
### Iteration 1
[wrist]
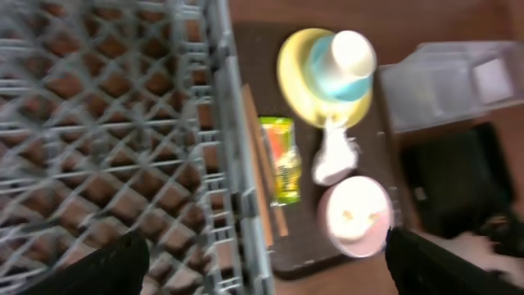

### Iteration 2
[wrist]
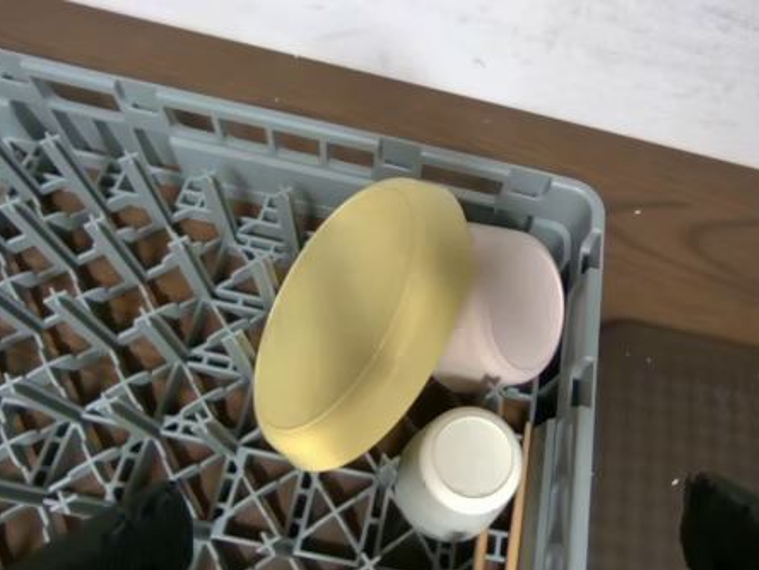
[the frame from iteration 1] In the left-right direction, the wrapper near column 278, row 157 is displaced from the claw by 2.3 cm to the right.
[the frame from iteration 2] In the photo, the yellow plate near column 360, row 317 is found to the left of the gripper.
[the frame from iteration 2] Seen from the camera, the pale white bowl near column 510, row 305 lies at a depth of 34.5 cm.
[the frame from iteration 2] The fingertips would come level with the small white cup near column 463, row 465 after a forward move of 15.9 cm.
